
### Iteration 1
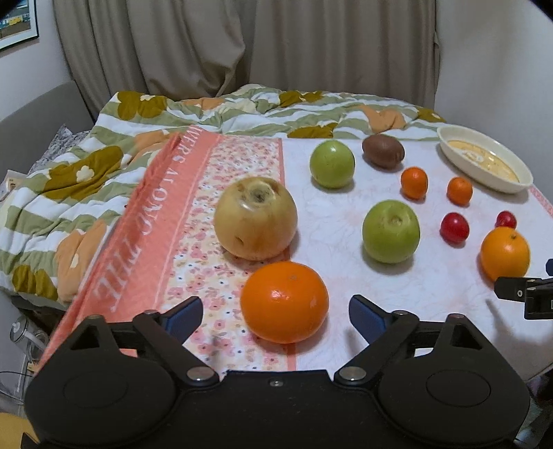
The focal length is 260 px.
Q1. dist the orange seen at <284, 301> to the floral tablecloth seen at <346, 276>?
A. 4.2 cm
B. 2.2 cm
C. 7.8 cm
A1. C. 7.8 cm

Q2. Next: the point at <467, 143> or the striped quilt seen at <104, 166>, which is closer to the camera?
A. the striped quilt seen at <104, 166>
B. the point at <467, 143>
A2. B. the point at <467, 143>


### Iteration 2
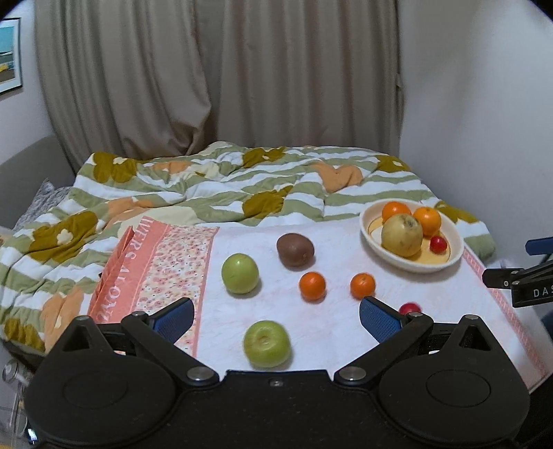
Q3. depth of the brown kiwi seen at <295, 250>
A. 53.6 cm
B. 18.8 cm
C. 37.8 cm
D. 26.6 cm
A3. C. 37.8 cm

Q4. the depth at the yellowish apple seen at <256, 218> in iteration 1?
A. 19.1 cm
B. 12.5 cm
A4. A. 19.1 cm

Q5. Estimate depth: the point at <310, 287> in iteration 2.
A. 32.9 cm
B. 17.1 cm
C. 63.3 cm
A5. A. 32.9 cm

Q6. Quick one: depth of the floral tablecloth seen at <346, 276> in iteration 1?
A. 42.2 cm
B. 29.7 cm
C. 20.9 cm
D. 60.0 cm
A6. C. 20.9 cm

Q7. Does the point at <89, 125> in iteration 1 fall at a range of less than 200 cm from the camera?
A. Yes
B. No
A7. A. Yes

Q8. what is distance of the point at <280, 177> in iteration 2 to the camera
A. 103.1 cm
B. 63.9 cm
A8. A. 103.1 cm

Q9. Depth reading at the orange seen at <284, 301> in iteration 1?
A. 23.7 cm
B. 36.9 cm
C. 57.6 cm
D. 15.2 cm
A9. D. 15.2 cm

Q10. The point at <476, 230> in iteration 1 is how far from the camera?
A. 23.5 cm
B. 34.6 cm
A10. A. 23.5 cm

